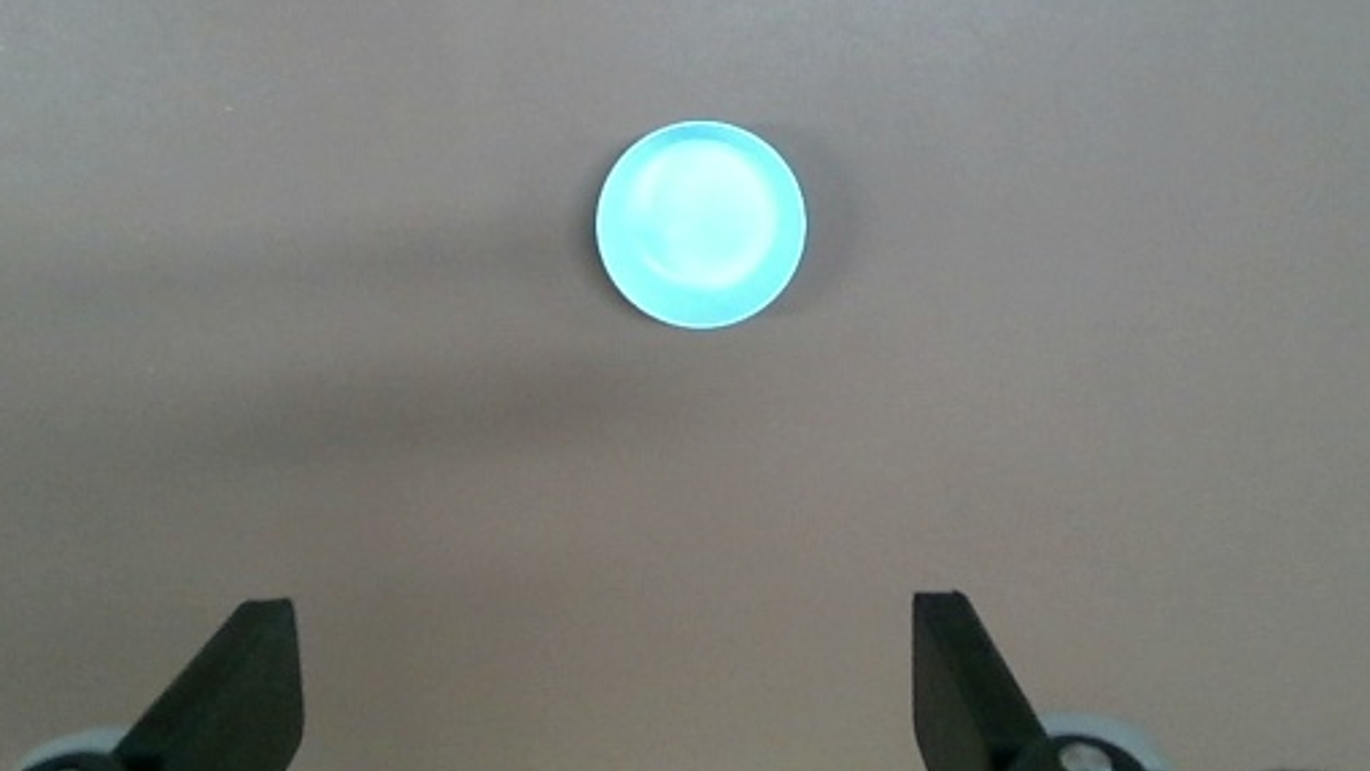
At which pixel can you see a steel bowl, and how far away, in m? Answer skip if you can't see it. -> skip
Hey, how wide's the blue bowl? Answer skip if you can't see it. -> 0.125 m
